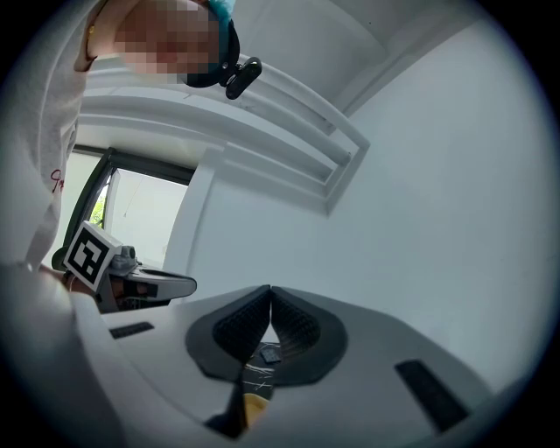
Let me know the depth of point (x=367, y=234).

Approximately 72.1 cm

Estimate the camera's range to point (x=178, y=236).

Approximately 51.8 cm

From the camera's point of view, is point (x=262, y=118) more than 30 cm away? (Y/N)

Y

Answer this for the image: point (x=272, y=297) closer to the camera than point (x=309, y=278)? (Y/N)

Y

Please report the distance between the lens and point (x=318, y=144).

Approximately 88.0 cm

